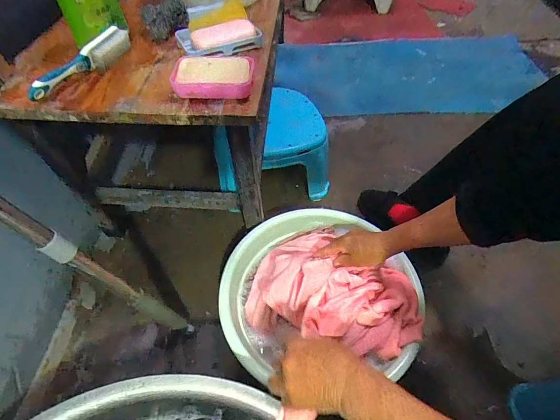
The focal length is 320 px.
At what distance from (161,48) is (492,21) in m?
1.663

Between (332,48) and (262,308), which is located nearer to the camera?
(262,308)

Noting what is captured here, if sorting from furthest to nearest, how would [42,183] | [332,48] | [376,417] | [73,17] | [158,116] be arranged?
[332,48]
[42,183]
[73,17]
[158,116]
[376,417]

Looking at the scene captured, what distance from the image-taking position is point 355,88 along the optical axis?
120.1 cm

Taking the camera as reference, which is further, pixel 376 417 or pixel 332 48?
pixel 332 48

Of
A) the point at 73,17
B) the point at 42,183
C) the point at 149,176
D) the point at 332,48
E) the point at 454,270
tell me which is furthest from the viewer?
the point at 332,48

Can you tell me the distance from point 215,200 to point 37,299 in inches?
15.75

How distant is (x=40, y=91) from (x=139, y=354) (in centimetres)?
50.7

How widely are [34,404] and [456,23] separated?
1957 millimetres

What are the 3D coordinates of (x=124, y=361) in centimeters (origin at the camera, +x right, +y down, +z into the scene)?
(-31.2, 30.5, 64.1)

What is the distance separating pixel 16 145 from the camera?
0.569 m

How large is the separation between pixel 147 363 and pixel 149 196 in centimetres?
34.0

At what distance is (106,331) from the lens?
67.3cm

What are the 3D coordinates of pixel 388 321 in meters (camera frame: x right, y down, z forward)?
(0.186, 0.191, 0.545)

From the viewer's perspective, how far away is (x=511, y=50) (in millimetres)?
1263

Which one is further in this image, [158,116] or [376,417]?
[158,116]

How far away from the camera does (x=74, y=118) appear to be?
0.433 m

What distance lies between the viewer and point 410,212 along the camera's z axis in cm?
76.0

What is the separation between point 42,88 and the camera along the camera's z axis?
417 mm

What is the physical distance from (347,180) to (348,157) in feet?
0.242

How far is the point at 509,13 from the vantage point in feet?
4.869

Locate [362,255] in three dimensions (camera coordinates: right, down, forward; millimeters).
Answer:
(140, 77, 540)

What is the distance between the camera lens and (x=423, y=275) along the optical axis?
0.747 m
